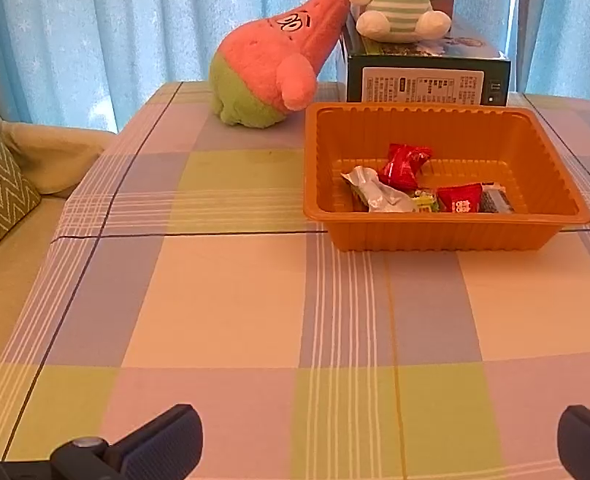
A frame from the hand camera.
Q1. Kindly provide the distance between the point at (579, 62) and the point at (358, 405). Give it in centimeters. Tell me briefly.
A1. A string stretched from the point at (579, 62) to the point at (358, 405) would measure 81.8 cm.

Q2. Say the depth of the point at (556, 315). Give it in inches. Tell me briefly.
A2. In camera coordinates, the point at (556, 315) has a depth of 17.5 in.

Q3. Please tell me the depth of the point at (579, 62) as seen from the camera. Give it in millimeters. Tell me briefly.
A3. The distance from the camera to the point at (579, 62) is 875 mm.

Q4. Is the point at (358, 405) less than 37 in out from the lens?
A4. yes

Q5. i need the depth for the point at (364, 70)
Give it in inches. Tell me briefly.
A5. The camera sees the point at (364, 70) at a depth of 24.8 in.

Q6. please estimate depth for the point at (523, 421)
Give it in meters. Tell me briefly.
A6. The estimated depth of the point at (523, 421) from the camera is 0.361 m.

